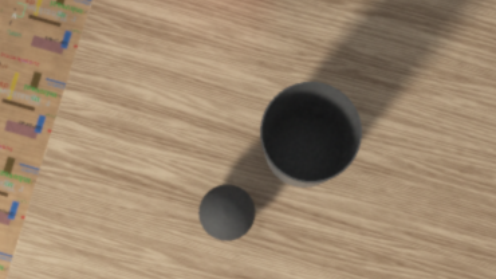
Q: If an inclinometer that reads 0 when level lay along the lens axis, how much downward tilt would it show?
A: approx. 83°
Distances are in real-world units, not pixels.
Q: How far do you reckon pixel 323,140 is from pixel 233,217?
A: approx. 9.9 cm
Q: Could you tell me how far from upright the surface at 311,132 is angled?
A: approx. 90°
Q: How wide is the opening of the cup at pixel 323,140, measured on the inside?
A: approx. 6.2 cm
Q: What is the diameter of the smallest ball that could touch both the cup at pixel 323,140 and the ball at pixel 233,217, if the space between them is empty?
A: approx. 2.5 cm
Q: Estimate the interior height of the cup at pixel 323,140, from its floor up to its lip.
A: approx. 9.5 cm
